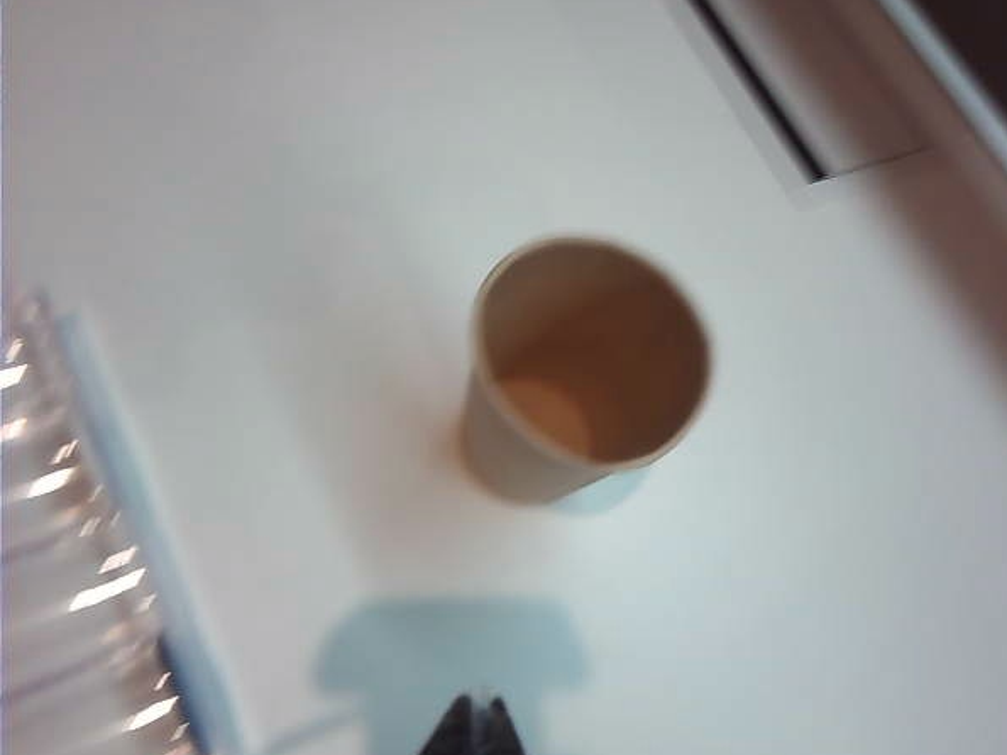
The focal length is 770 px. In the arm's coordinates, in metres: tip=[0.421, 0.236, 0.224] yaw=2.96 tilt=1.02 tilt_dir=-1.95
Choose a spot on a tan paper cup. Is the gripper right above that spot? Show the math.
Tan paper cup: pixel (584, 369)
Going straight down, the gripper lands at: (354, 735)
Error right in the picture ≈ 0.068 m
Error up in the picture ≈ 0.130 m
Picture right, in the arm's axes = (cos(yaw), sin(yaw)) = (cos(2.96), sin(2.96)) = (-0.984, 0.181)
Picture up, in the arm's axes = (-sin(yaw), cos(yaw)) = (-0.181, -0.984)
Move = error right × picture right + error up × picture up = 0.068 × (-0.984, 0.181) + 0.130 × (-0.181, -0.984) = (-0.090, -0.116) m
Target = tip + move = (0.421, 0.236) + (-0.090, -0.116) = (0.331, 0.120) m
Length of the move = √((-0.090)² + (-0.116)²) = 0.147 m
Lined up (within 0.02 m)? 0.147 ≥ 0.02, so no
